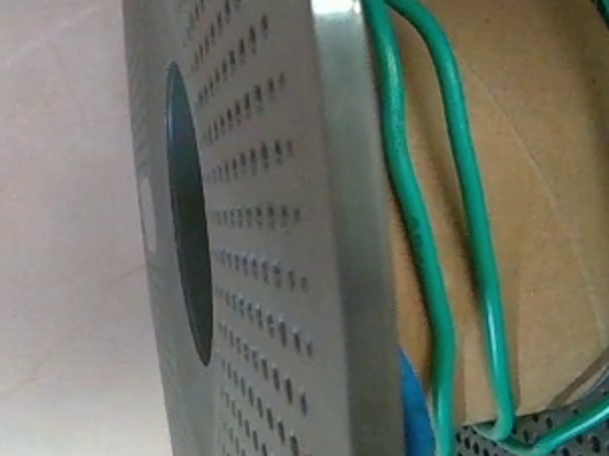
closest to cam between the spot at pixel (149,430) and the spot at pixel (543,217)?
the spot at pixel (543,217)

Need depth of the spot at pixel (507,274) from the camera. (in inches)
~4.5 inches

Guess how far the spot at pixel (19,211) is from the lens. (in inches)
~9.0 inches

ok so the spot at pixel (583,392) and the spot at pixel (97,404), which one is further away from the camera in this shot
the spot at pixel (97,404)

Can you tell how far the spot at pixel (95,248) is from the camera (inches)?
~9.3 inches

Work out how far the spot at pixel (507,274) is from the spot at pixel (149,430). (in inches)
~6.3 inches

